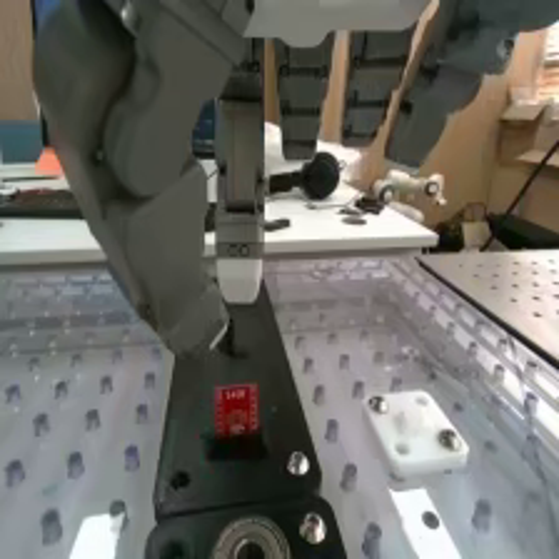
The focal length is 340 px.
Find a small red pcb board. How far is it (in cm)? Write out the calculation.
Position in the image: (238, 405)
Opposite edges: (215, 410), (258, 410)
Size in the image = 258 - 215 = 43 px
Real size ≈ 1.9 cm
Distance = focal length * real size / size in the image = 340 * 1.9 / 43 = 15.0 cm
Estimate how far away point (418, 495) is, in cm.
14.7
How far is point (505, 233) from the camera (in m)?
2.111
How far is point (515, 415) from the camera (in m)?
0.190
